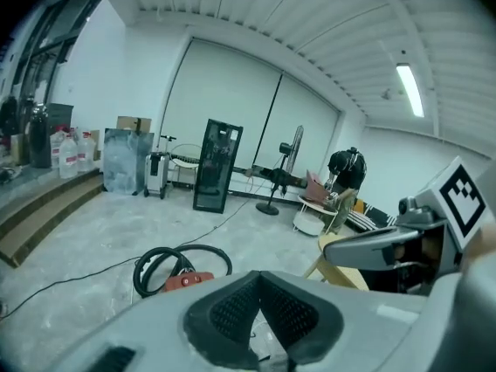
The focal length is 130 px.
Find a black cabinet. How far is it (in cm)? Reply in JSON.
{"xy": [214, 165], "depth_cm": 143.5}
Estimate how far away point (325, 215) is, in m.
2.00
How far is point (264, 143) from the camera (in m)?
2.54
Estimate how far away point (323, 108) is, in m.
2.58
